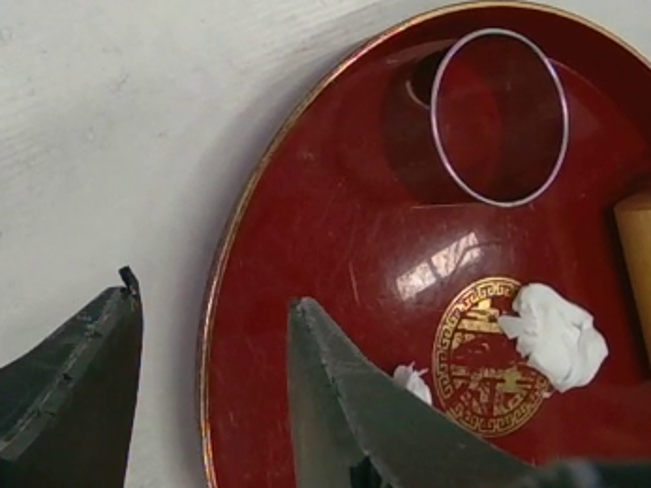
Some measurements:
Operator: For the spot at (x=261, y=295) and the spot at (x=610, y=342), whose distance to the camera is larger?
Robot: I think the spot at (x=610, y=342).
Operator: For the dough at (x=558, y=333) and the spot at (x=338, y=36), whose distance to the camera is larger?
Robot: I think the dough at (x=558, y=333).
Operator: For the spot at (x=100, y=205) and the spot at (x=573, y=45), whose distance to the camera is larger?
Robot: I think the spot at (x=573, y=45).
Operator: For the spot at (x=456, y=280) and the spot at (x=74, y=378), whose distance to the camera is larger?
Robot: I think the spot at (x=456, y=280).
